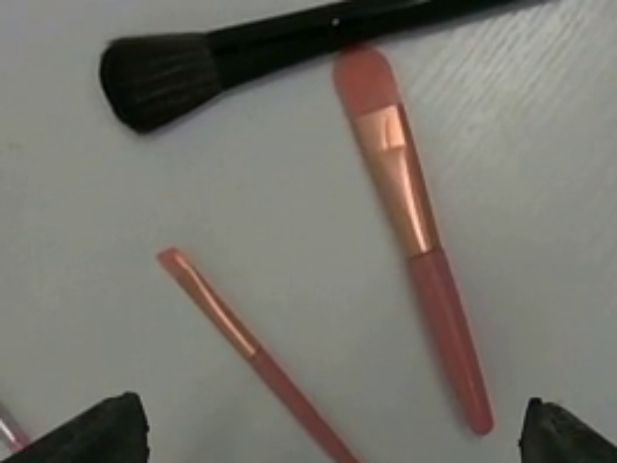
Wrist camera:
The point at x=382, y=192 lies at roughly 246 millimeters from the camera.
The depth of the point at x=66, y=195 is 262 millimeters.
From where the picture was taken, the point at x=185, y=167 is about 256 millimeters away.
